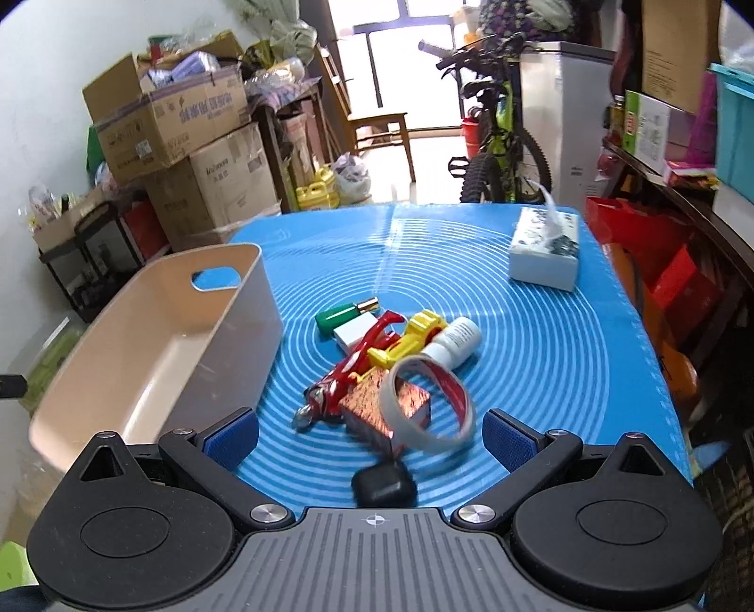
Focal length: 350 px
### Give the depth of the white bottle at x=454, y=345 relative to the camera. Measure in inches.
12.6

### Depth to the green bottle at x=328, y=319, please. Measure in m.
0.395

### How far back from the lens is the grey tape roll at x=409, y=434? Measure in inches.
9.9

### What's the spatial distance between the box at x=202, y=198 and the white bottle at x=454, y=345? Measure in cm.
90.4

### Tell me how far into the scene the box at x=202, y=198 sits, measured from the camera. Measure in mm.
885

